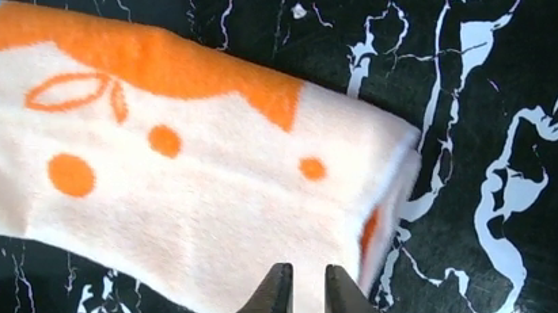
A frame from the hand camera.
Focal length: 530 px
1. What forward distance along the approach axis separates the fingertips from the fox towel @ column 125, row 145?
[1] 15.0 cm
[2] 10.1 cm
[2] 10.1 cm
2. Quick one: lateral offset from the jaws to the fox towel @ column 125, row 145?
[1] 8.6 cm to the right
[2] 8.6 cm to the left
[2] 8.6 cm to the left
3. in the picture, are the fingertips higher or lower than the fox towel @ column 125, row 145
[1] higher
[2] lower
[2] lower
